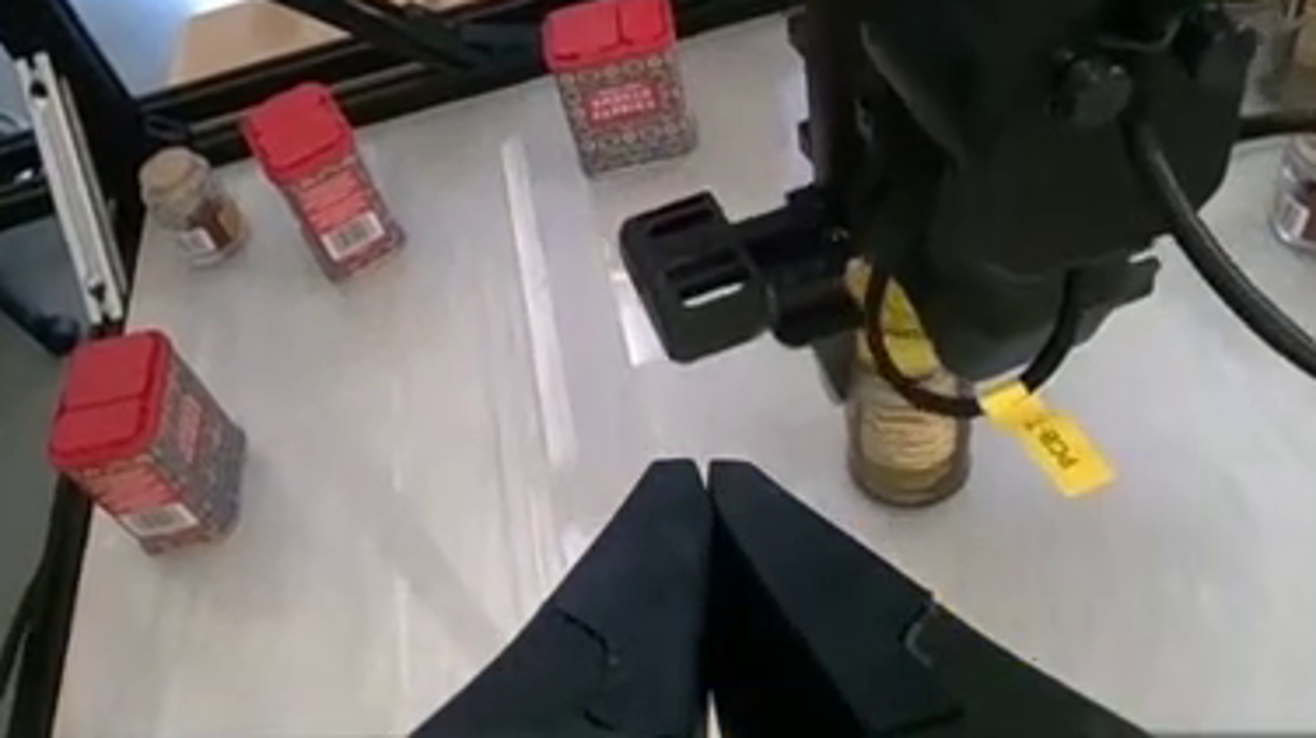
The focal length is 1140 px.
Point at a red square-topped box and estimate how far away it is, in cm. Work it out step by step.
Location: (610, 36)
Edges: (602, 1), (636, 162)
Size in the image = √((636 − 602)² + (162 − 1)²) = 165 px
True size ≈ 8.6 cm
Distance from the camera = focal length × true size / size in the image = 1140 × 8.6 / 165 = 59.4 cm
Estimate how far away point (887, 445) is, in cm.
43.0
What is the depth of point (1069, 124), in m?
0.219
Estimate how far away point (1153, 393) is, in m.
0.469
